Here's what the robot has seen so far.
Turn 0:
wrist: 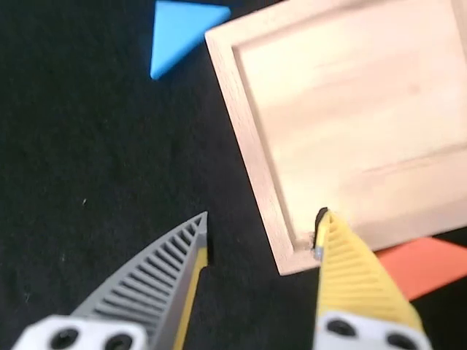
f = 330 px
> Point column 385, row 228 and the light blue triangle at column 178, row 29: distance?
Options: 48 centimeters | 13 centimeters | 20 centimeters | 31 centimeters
13 centimeters
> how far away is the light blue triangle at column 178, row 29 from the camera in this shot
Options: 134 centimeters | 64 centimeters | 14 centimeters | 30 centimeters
14 centimeters
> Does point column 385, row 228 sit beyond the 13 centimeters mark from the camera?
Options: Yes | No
Yes
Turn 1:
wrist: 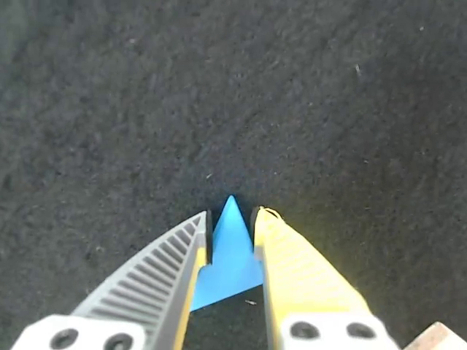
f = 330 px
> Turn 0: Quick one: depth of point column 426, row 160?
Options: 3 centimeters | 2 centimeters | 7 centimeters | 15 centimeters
15 centimeters
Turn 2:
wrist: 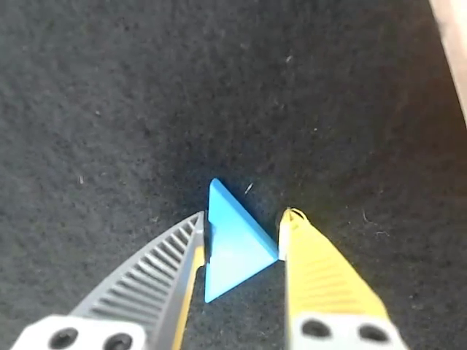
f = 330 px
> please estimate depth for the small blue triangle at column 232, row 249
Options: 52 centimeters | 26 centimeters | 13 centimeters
13 centimeters
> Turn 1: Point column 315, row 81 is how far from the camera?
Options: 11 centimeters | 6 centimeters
11 centimeters
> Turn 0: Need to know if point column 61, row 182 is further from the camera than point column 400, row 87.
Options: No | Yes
Yes
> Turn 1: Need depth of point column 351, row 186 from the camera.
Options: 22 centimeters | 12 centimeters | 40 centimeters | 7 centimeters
12 centimeters
